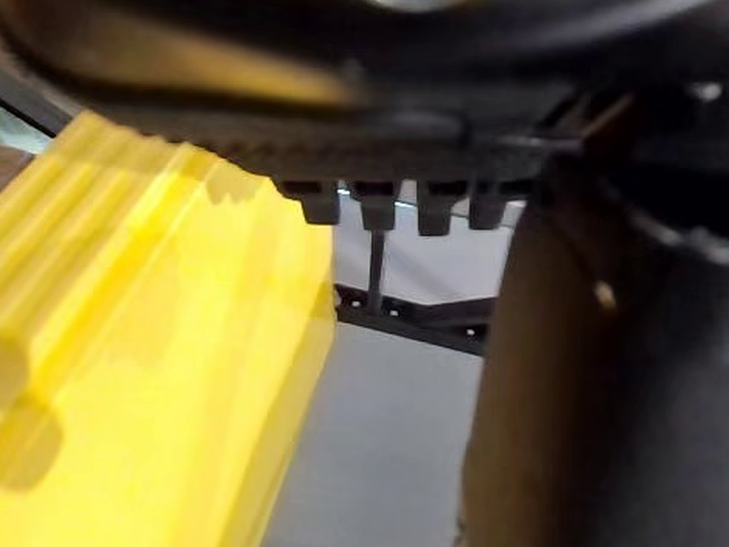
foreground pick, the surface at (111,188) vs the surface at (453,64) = surface at (453,64)
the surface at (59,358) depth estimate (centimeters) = 15.0
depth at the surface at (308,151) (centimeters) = 6.4
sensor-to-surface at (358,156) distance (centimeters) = 6.6
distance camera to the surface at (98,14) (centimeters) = 4.6
